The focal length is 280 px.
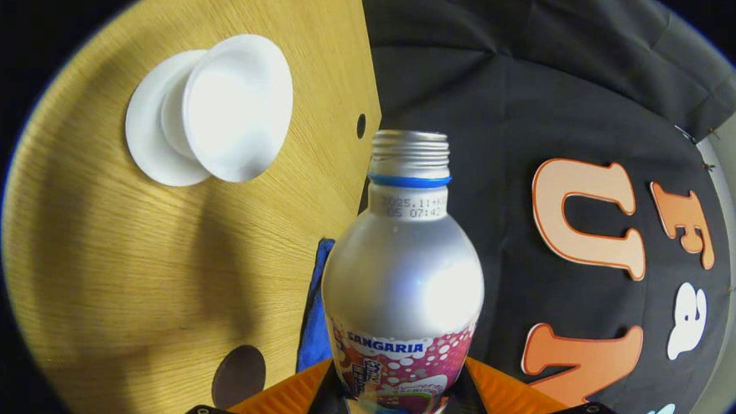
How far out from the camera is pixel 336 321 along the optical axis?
0.275 feet

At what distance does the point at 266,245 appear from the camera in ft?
0.723

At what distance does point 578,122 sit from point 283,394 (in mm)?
715

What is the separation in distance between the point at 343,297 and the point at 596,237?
21.40 inches

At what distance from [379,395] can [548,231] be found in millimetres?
467

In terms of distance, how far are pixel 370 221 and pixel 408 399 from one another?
0.084 meters

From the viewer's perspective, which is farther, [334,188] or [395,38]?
[395,38]

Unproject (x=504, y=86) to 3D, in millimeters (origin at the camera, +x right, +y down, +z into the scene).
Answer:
(278, -307, 473)

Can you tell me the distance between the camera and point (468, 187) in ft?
1.572

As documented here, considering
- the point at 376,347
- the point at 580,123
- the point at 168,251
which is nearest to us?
the point at 376,347

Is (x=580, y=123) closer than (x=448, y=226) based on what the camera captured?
No

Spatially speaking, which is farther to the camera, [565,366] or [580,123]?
[580,123]

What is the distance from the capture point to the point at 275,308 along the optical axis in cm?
22.6

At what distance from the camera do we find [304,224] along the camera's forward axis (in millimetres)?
293

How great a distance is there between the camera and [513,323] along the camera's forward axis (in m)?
0.371

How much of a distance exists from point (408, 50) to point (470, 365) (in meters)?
0.633

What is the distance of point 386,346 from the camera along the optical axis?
2.91 inches

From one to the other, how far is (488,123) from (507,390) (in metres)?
0.527

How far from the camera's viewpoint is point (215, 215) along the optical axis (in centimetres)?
15.8

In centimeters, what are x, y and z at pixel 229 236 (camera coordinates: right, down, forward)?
(-9.9, 2.0, 17.2)

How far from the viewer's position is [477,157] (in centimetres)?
48.4

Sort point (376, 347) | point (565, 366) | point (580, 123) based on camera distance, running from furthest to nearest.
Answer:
1. point (580, 123)
2. point (565, 366)
3. point (376, 347)

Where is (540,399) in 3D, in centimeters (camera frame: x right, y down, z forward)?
(6.9, 8.7, 6.5)
